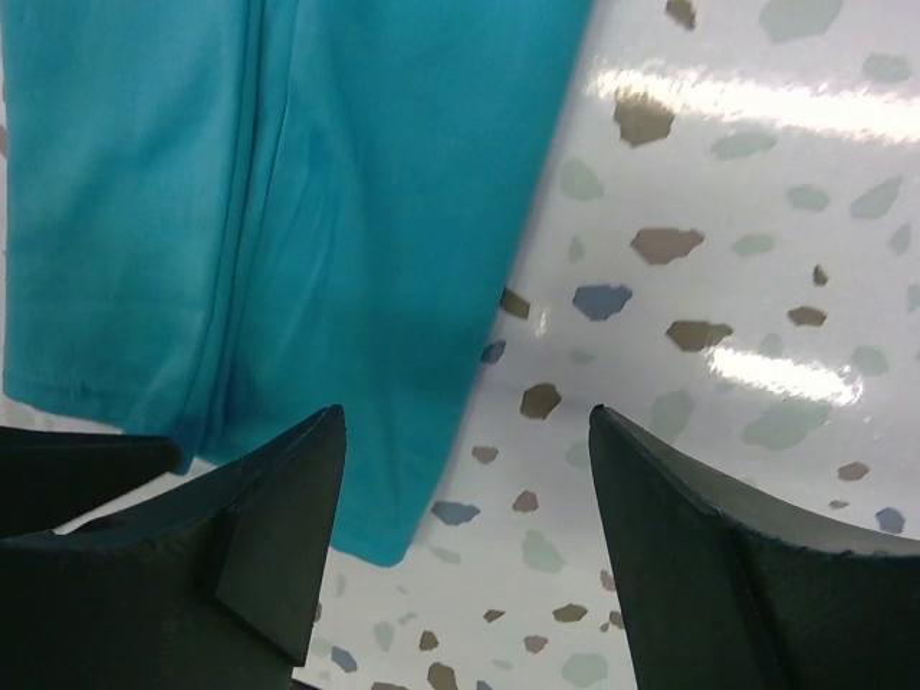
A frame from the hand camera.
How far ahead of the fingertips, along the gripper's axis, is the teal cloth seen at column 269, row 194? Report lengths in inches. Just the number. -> 3.6
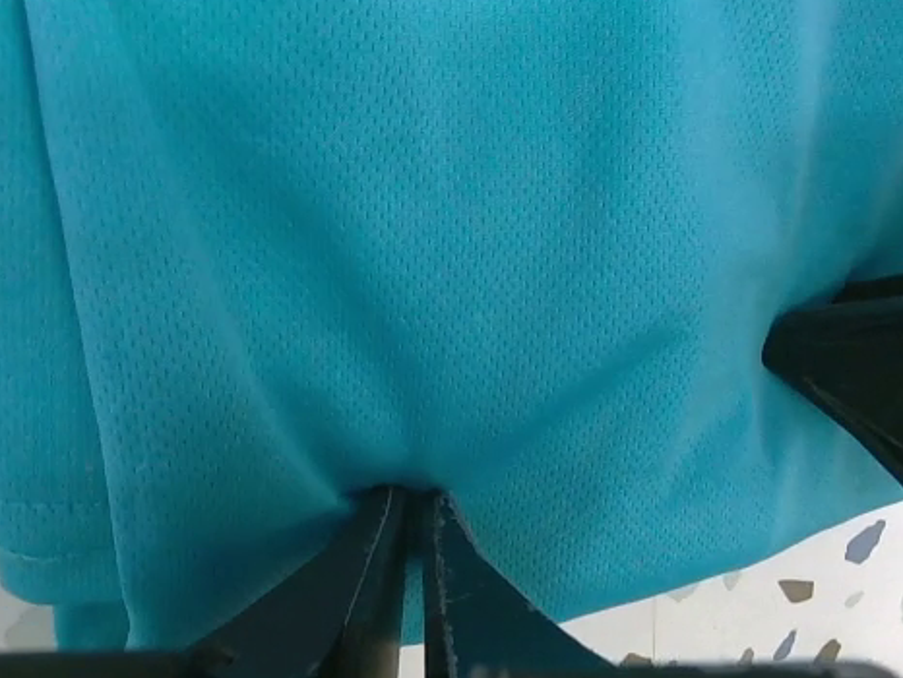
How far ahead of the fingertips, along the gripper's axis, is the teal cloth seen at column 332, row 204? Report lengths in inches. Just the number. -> 0.7
